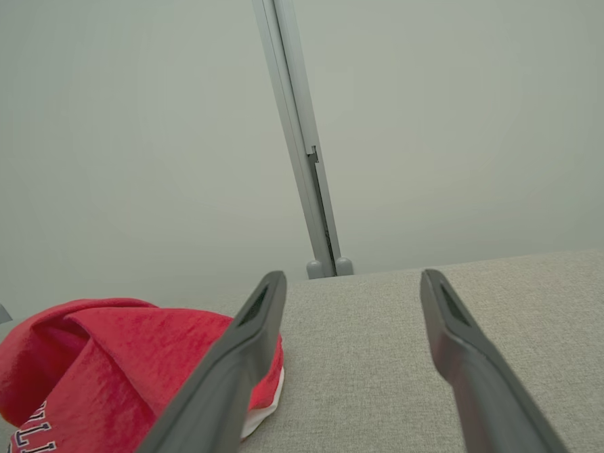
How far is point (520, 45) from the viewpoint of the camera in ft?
1.766

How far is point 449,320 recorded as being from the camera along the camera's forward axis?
0.080m

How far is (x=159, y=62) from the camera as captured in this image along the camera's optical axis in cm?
68.0

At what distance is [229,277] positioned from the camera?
2.801 ft

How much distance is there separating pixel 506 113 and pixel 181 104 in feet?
2.107

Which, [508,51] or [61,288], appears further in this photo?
[61,288]

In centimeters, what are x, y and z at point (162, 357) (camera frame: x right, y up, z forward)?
(-9.1, -8.6, 23.2)

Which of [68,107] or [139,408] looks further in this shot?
[68,107]

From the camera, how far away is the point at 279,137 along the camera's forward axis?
69.5 centimetres

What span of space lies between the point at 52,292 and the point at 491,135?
1.153m

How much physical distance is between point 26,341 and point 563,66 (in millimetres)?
799

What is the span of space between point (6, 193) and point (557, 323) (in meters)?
1.115

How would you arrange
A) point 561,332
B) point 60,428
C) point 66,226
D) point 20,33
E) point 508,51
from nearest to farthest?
point 60,428 < point 561,332 < point 508,51 < point 20,33 < point 66,226

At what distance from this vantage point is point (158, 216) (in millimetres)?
817

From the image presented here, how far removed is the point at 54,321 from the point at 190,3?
62.1cm

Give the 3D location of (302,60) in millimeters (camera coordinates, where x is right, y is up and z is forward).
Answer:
(2, 314, 630)

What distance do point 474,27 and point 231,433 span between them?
695 mm

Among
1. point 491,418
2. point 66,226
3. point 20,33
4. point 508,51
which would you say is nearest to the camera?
point 491,418

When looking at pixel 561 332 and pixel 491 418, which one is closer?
pixel 491 418

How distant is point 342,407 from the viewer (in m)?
0.248

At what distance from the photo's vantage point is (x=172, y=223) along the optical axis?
0.819 metres

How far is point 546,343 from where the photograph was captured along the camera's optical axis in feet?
0.824

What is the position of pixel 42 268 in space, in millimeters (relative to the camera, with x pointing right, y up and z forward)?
(-670, -109, 940)
